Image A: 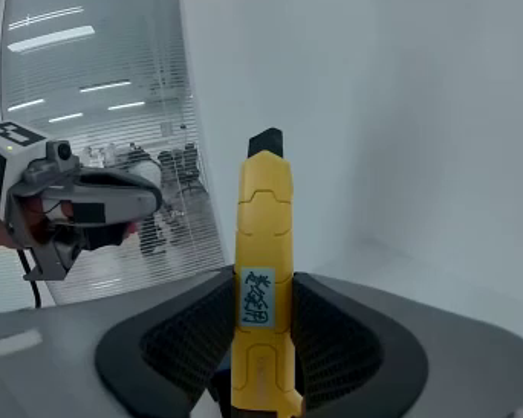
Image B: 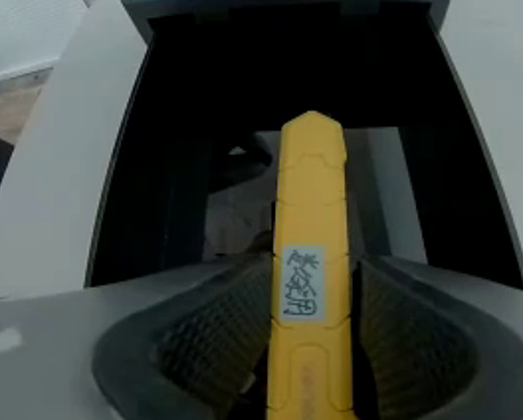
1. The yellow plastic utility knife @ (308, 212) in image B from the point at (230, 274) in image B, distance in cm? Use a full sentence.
As the crow flies, the yellow plastic utility knife @ (308, 212) in image B to the point at (230, 274) in image B is 3.5 centimeters.
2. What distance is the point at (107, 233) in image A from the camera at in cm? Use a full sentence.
The depth at the point at (107, 233) in image A is 24.8 centimeters.
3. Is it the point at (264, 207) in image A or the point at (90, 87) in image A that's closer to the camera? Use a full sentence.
The nearer to the camera, of the point at (264, 207) in image A and the point at (90, 87) in image A, is the point at (264, 207) in image A.
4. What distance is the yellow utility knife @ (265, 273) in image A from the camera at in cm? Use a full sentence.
The camera sees the yellow utility knife @ (265, 273) in image A at a depth of 11.4 centimeters.
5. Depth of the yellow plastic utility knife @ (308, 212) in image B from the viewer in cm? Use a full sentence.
The z-distance from the camera to the yellow plastic utility knife @ (308, 212) in image B is 10.7 centimeters.
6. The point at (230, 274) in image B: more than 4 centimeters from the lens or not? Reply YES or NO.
YES.
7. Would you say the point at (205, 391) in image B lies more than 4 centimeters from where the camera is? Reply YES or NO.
YES.
